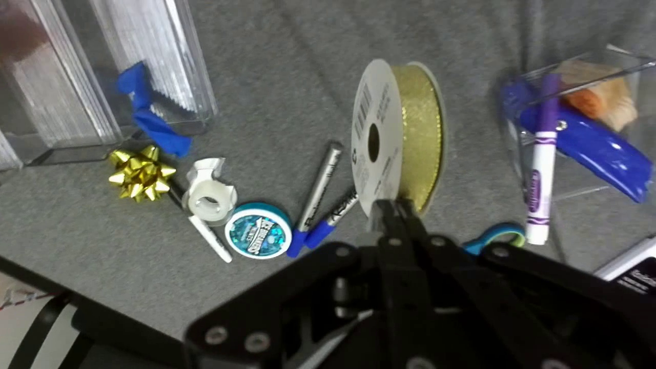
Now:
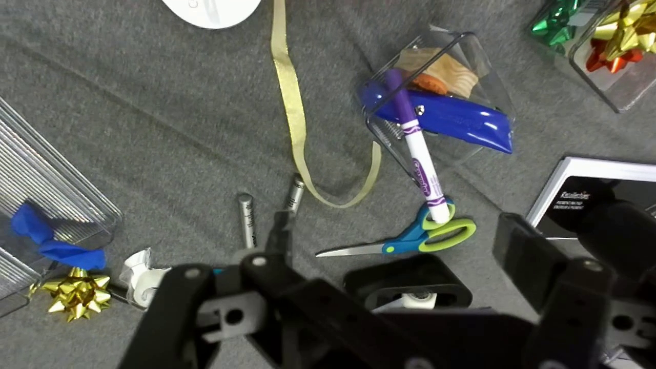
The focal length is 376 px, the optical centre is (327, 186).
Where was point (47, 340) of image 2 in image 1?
[87, 208]
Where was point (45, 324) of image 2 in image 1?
[93, 192]
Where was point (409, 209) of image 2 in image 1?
[478, 225]
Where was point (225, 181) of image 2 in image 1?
[327, 122]
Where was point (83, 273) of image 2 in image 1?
[155, 156]
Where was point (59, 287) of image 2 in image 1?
[129, 160]
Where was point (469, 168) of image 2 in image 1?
[559, 208]
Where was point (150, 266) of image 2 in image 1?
[215, 177]
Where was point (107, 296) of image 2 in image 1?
[166, 188]
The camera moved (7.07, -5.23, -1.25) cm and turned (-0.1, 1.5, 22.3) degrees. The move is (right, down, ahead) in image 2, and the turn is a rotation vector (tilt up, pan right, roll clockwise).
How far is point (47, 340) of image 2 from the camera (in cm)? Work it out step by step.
In image 1: (87, 208)
Lens distortion: small
With the camera's turn undone = (87, 208) rotated by (0.1, -1.5, -22.3) degrees = (100, 301)
Disparity in x = 100 - 47 = 53 px
Pixels from centre = 100 - 327 = -227 px
Depth = (focal length * move right - pixels from centre * move ahead) / disparity = (376 * 7.07 - (-227) * (-1.25)) / 53 = (2658.32 - 283.75) / 53 = 2374.57 / 53 = 44.8 cm
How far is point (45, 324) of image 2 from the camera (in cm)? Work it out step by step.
In image 1: (93, 192)
Lens distortion: small
With the camera's turn undone = (93, 192) rotated by (0.1, -1.5, -22.3) degrees = (100, 283)
Disparity in x = 100 - 45 = 55 px
Pixels from centre = 100 - 327 = -227 px
Depth = (focal length * move right - pixels from centre * move ahead) / disparity = (376 * 7.07 - (-227) * (-1.25)) / 55 = (2658.32 - 283.75) / 55 = 2374.57 / 55 = 43.2 cm
